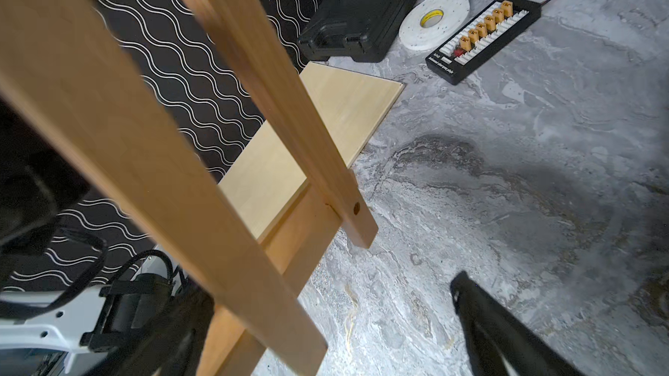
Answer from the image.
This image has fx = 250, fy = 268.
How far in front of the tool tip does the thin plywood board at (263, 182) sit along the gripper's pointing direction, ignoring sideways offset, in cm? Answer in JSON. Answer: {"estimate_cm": 36.3}
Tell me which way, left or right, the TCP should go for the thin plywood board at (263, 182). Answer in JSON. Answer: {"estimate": "left"}
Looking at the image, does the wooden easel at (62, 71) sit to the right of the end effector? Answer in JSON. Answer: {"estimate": false}
